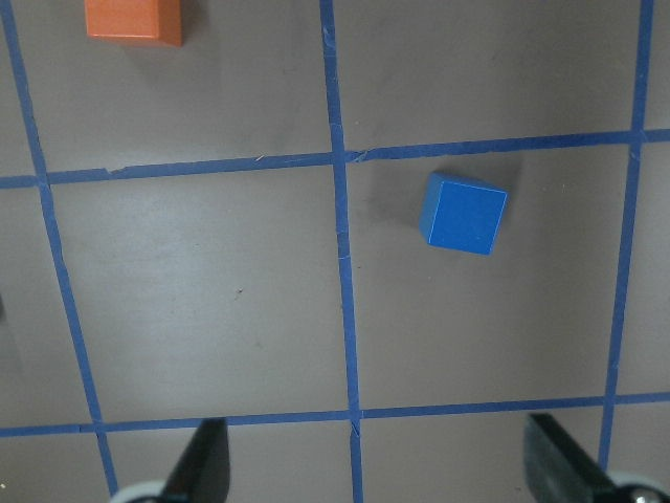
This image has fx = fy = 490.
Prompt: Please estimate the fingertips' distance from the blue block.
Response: Looks like 0.224 m.

